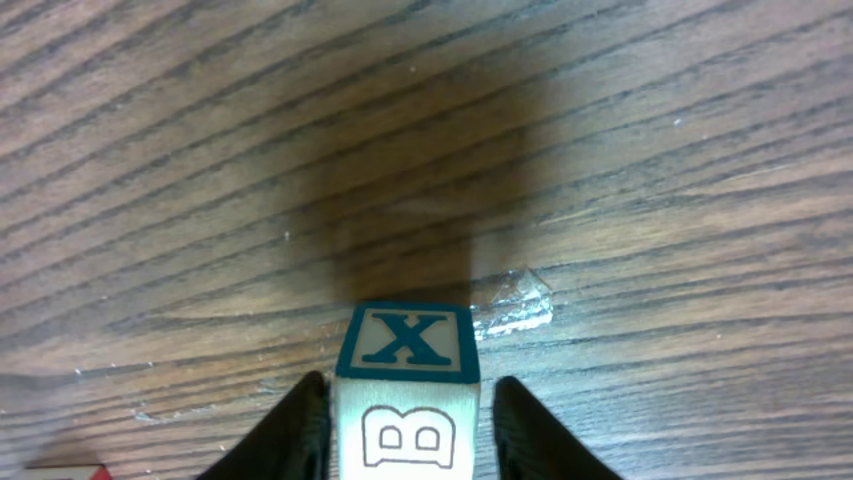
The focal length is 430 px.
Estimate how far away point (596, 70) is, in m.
0.091
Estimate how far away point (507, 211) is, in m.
0.103
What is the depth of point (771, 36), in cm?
8.6
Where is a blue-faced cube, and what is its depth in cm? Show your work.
Pixel: (407, 374)
Endpoints: (335, 390), (479, 390)
Size in the image = 479 - 335 = 144 px
True size ~ 2.7 cm
Distance from the camera = focal length * true size / size in the image = 430 * 2.7 / 144 = 8.1 cm
